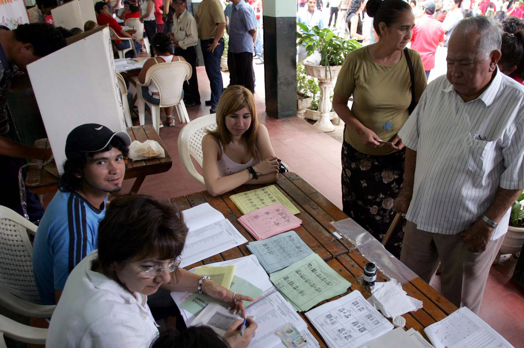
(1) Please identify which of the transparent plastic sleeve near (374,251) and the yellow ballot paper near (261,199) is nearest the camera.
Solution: The transparent plastic sleeve
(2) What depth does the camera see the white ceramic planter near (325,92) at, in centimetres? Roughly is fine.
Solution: 461 centimetres
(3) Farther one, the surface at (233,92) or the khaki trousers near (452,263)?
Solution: The surface at (233,92)
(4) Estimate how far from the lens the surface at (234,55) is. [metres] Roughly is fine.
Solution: 5.24 metres
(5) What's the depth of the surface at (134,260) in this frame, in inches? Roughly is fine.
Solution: 50 inches
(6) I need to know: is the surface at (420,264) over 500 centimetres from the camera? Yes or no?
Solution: No
